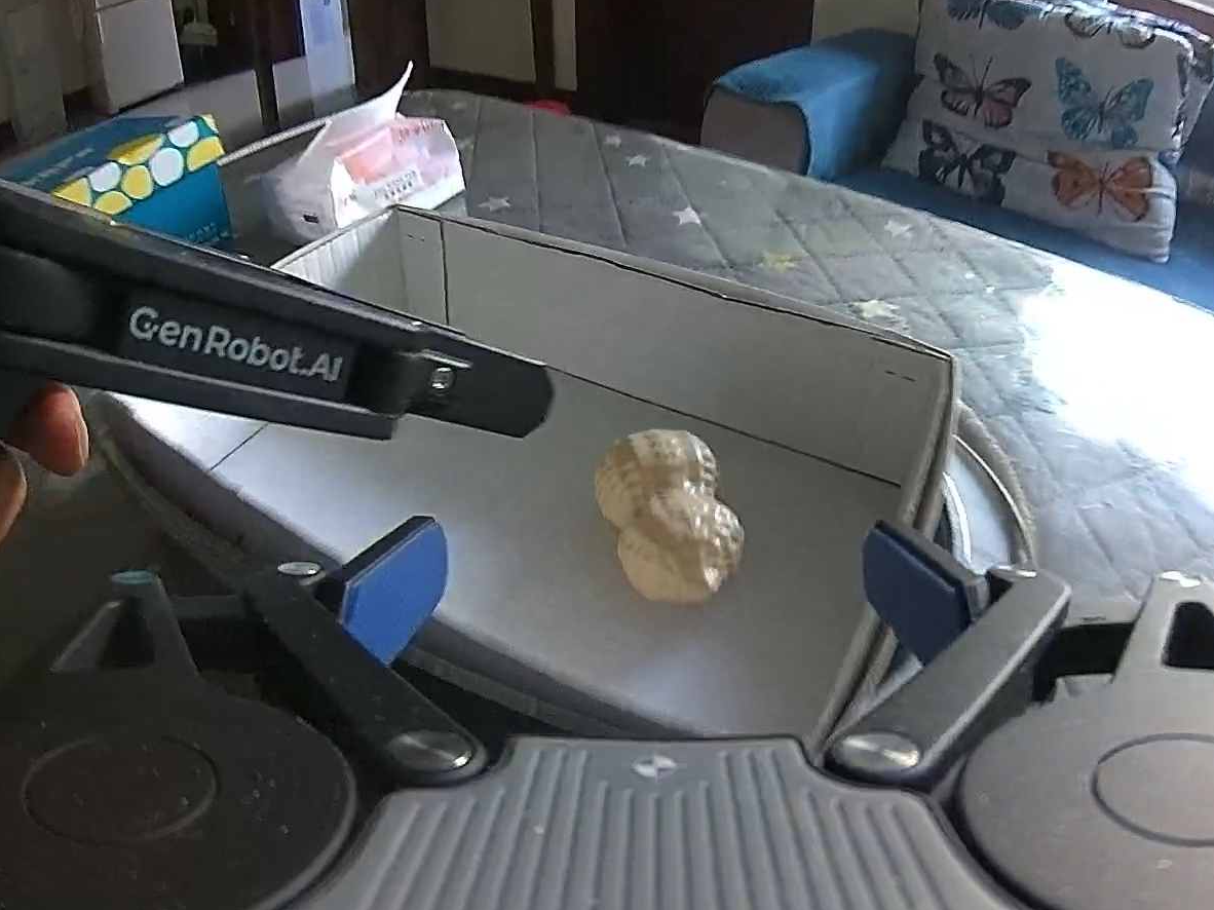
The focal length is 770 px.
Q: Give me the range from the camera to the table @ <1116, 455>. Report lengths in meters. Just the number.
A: 0.323
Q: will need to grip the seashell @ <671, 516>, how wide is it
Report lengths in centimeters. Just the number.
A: 3.7
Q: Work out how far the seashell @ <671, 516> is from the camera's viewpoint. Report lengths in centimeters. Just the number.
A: 24.8
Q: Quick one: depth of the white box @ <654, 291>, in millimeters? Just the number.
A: 328
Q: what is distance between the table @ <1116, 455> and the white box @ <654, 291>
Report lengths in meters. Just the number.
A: 0.240
